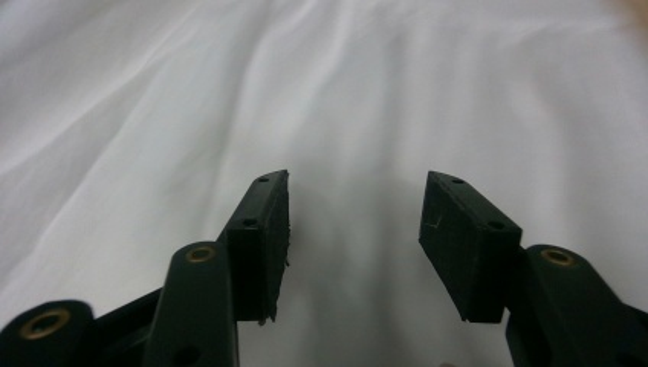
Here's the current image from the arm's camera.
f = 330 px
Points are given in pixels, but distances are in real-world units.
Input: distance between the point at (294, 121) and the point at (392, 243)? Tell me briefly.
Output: Best guess: 8.0 centimeters.
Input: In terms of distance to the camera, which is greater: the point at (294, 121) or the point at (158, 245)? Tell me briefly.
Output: the point at (294, 121)
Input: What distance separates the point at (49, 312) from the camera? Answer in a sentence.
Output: That's 5.8 centimeters.
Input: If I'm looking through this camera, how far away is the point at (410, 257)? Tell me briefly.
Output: Somewhere near 13.4 centimeters.
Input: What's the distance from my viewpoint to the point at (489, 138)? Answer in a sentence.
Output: The depth is 16.4 centimeters.
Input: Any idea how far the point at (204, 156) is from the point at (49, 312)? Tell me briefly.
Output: Close to 11.4 centimeters.
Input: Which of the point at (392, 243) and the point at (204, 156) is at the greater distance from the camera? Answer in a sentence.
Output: It's the point at (204, 156).
